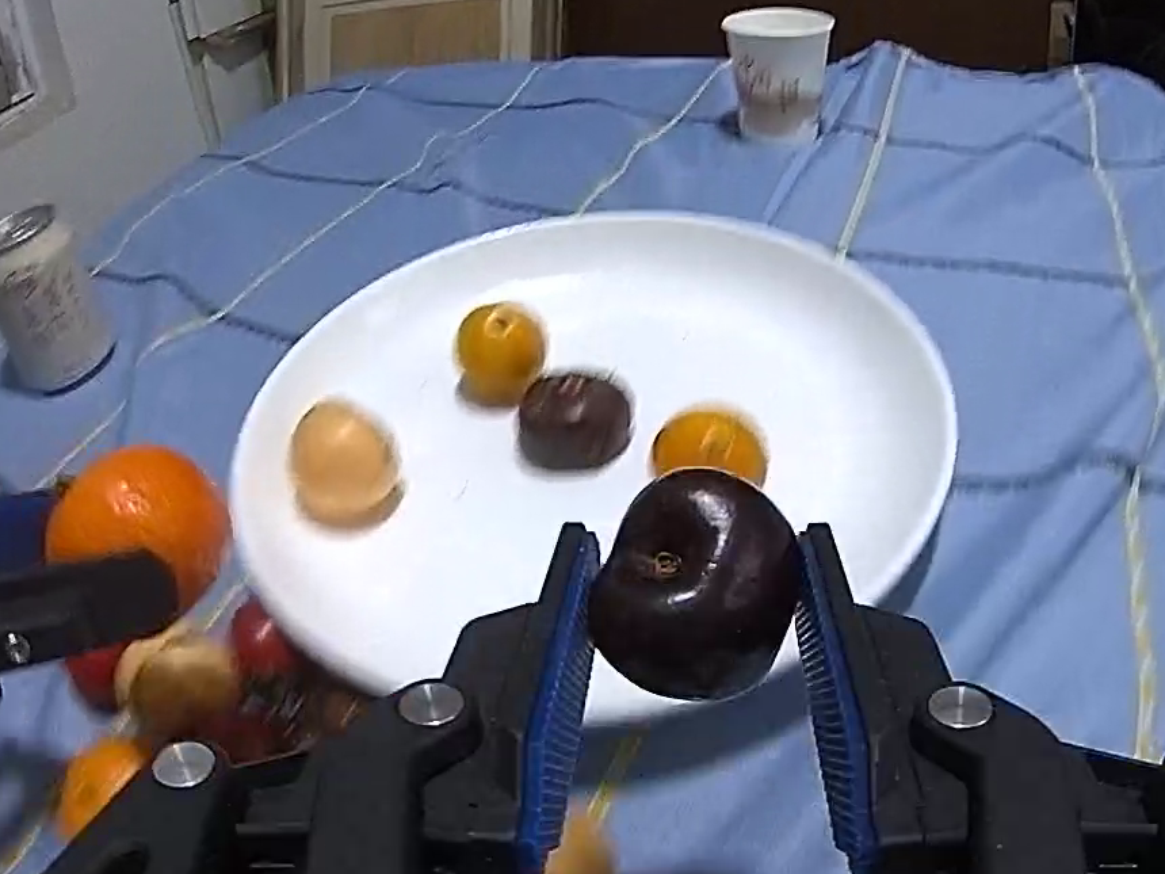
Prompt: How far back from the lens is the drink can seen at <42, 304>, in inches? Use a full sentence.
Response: Seen from the camera, the drink can seen at <42, 304> lies at a depth of 13.2 in.

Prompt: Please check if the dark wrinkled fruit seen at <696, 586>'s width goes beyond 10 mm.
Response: Yep.

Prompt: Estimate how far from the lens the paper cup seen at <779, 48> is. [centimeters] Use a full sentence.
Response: Along the camera's viewing axis, the paper cup seen at <779, 48> is 50.9 cm out.

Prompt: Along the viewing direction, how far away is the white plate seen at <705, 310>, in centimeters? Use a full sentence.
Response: The white plate seen at <705, 310> lies at roughly 36.6 cm from the camera.

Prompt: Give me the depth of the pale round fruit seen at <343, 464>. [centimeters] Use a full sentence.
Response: The pale round fruit seen at <343, 464> appears at a camera distance of 26.2 cm.

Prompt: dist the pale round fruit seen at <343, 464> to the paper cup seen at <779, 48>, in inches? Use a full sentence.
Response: From the pale round fruit seen at <343, 464> to the paper cup seen at <779, 48> it is 14.9 in.

